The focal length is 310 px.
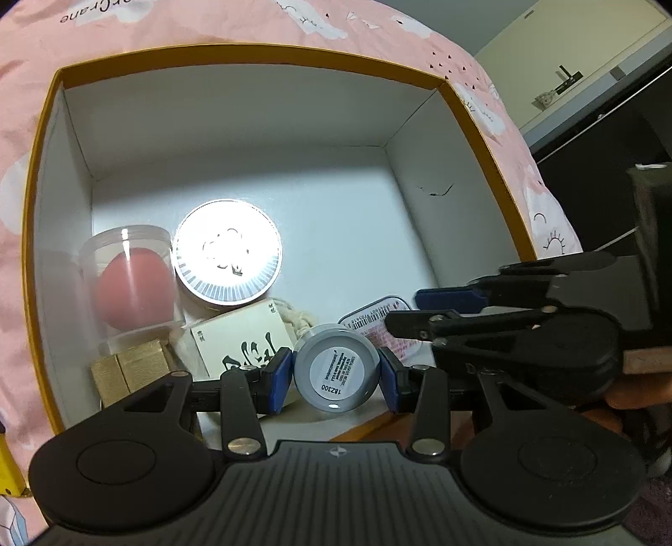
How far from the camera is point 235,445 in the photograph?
6.1 centimetres

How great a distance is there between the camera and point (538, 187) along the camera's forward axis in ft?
1.413

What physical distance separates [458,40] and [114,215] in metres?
2.588

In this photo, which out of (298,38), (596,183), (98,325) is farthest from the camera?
(596,183)

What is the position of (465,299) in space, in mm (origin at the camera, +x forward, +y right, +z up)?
(204, 88, -13)

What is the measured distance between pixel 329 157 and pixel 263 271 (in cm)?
14.4

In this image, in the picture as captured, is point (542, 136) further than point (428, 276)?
Yes

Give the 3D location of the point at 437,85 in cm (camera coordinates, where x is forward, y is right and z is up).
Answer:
(23.0, 8.9, 17.5)

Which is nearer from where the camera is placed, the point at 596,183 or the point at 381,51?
the point at 381,51

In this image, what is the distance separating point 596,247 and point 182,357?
207.4 centimetres

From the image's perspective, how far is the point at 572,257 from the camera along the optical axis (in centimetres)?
16.5

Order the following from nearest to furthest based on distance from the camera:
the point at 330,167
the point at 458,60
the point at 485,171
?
the point at 485,171, the point at 330,167, the point at 458,60

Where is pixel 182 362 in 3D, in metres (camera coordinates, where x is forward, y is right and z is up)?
(0.172, -0.096, -0.050)

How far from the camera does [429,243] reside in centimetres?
30.4

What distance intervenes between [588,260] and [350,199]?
206mm

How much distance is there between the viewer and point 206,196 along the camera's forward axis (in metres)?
0.220

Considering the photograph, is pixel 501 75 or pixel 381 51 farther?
pixel 501 75

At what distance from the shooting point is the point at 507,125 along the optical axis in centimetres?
76.3

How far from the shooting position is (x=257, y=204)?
0.781 feet

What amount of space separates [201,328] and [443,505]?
168 millimetres

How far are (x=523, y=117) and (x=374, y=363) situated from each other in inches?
89.51

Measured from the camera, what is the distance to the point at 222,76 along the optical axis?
0.512ft

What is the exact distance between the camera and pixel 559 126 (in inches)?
56.89
